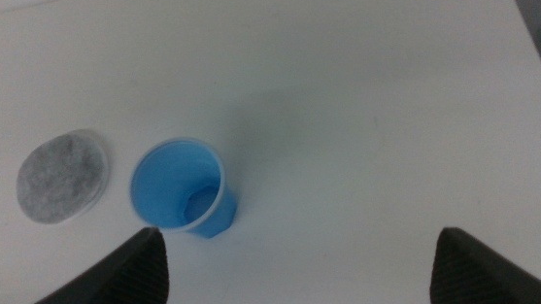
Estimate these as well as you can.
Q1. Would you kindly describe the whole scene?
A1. A blue cup and a flat, round grey disc with a pale rim sit near each other on the left side of a plain, light-coloured surface. The rest of the surface is mostly empty. Dark shapes, probably the gripper's fingers, show at the bottom left and bottom right of the picture.

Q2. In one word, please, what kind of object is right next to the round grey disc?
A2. Cup

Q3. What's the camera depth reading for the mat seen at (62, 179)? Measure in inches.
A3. 16.3 inches

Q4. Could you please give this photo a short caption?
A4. Blue cup beside grey disc

